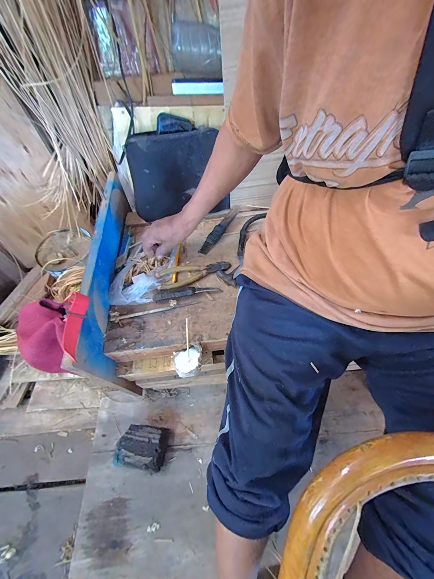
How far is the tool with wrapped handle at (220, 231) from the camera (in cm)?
57.5
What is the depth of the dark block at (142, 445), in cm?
56.1
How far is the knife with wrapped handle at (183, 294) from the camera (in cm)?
47.5
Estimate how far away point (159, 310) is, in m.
0.459
